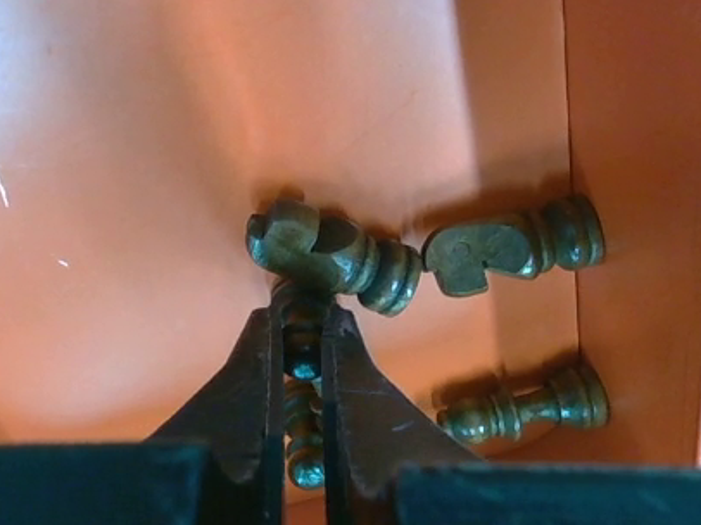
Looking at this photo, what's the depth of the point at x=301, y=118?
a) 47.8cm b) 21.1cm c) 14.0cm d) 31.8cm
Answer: c)
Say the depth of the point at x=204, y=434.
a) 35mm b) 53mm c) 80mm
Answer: c)
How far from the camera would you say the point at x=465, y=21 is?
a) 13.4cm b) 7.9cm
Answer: a)
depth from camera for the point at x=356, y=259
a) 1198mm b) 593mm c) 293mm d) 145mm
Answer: d)
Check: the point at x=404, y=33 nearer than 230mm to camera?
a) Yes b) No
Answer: a)
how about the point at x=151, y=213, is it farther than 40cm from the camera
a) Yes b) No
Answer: b)
